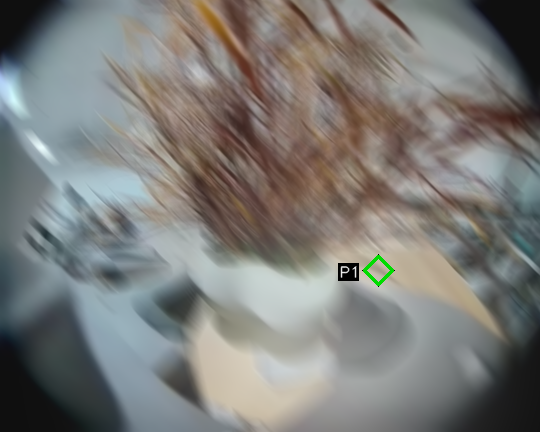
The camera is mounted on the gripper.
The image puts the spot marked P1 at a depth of forty-three centimetres.
